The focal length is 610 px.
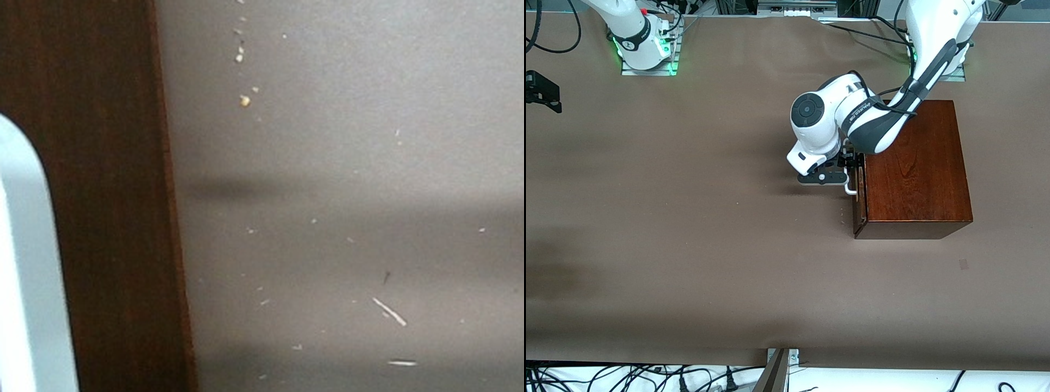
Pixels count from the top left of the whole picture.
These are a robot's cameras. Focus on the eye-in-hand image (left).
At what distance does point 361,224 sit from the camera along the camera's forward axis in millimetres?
233

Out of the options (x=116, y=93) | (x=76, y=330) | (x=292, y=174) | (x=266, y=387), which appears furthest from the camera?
(x=266, y=387)

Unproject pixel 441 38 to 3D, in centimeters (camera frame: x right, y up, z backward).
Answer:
(6.3, 5.5, -21.1)

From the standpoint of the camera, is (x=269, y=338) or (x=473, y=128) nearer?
(x=473, y=128)

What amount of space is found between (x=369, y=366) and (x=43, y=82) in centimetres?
16.1

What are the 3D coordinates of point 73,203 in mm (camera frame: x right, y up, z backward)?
(-53, -2, -176)

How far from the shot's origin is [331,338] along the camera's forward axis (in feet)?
0.805

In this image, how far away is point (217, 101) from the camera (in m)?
0.241

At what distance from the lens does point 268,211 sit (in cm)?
24.3

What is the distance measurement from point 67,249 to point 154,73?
88mm

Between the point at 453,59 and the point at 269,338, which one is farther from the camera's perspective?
the point at 269,338

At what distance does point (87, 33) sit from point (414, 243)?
0.135 meters

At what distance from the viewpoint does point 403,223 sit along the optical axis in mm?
227

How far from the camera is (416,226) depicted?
22.6cm

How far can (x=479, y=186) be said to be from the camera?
0.709 feet

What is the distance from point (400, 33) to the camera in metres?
0.215

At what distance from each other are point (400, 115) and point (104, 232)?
111mm
